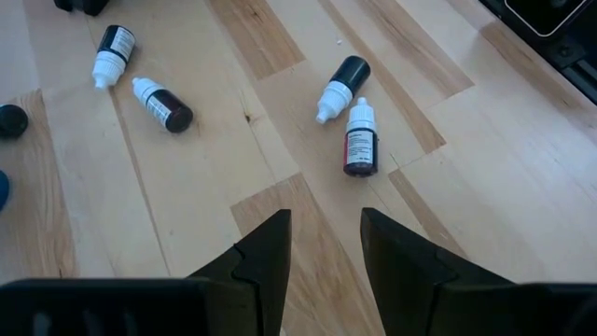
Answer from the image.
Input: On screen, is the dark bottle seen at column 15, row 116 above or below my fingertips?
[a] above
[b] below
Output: [a]
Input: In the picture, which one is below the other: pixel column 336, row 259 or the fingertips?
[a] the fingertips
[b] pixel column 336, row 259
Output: [b]
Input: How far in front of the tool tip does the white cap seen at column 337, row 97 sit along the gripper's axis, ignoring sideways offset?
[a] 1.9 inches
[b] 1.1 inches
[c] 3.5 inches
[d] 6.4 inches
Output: [c]
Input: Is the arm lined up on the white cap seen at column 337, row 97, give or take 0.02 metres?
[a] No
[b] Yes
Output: [a]
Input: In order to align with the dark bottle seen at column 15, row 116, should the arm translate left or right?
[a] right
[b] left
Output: [b]
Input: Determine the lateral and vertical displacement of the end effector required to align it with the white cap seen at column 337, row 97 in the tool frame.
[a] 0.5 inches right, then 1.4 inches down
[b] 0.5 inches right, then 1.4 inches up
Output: [b]
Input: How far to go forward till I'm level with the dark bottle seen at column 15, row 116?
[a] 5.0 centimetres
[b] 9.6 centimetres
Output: [b]
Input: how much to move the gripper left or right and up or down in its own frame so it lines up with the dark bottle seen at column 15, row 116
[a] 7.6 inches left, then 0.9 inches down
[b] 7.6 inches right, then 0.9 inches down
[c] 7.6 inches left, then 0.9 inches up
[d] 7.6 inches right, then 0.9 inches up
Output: [c]
